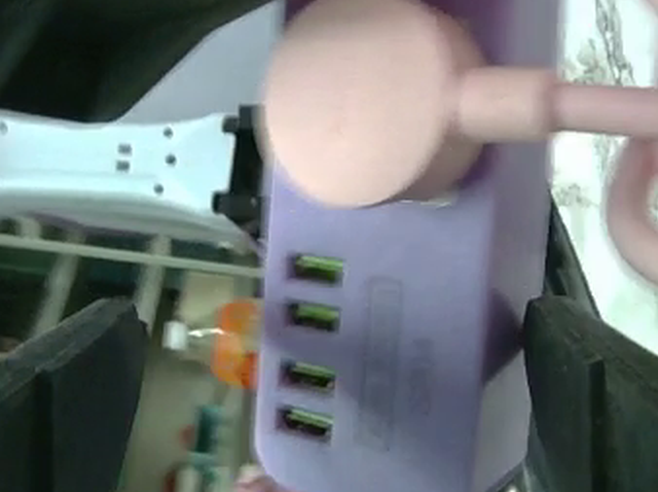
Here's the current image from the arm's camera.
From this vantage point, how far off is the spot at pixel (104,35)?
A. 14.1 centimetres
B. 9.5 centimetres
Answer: A
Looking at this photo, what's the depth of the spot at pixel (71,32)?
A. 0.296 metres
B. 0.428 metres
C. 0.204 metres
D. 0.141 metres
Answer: D
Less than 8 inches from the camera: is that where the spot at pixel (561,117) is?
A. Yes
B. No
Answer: A
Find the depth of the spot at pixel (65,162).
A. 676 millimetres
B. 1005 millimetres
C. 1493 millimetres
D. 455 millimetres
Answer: D
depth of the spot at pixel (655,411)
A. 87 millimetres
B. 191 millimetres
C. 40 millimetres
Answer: A
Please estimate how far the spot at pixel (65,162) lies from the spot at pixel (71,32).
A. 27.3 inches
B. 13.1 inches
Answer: B
